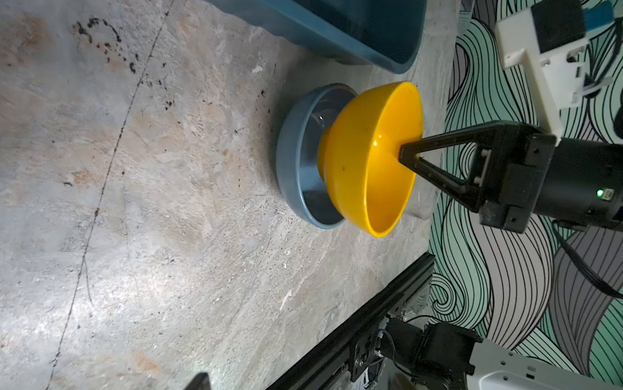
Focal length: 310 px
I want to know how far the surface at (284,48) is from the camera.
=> 26.1 centimeters
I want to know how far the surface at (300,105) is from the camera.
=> 24.3 centimeters
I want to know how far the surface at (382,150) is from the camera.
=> 29.0 centimeters
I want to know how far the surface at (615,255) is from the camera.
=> 58.5 centimeters
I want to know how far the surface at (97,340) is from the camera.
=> 17.2 centimeters
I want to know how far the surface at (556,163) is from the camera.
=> 22.2 centimeters
